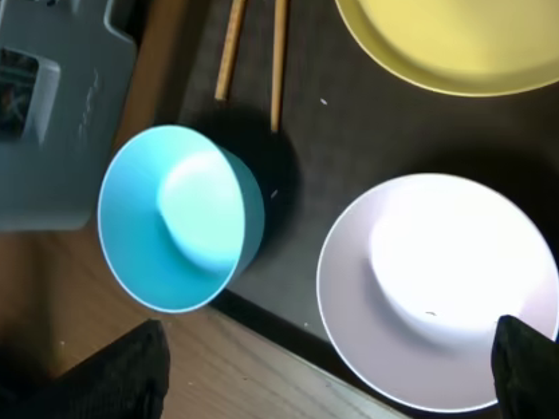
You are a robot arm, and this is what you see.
Find the depth of the spot at pixel (378, 246). Use inches. Just the number.
10.1
Kindly provide the distance between the spot at pixel (378, 246) and the spot at pixel (0, 162). Use inches. Just the number.
10.0
How far is the spot at pixel (0, 162) from me, looking through this camera, in inches? Just the number.
12.1
Which of the two, the spot at pixel (459, 145) or the spot at pixel (456, 196), is further from the camera?
spot at pixel (459, 145)
Tell me the distance between the spot at pixel (456, 196) and the spot at pixel (554, 204). Use inches. Just the number.
2.4
Can you estimate how far the spot at pixel (459, 145) is from the spot at pixel (349, 27), in inches? Just the number.
3.8
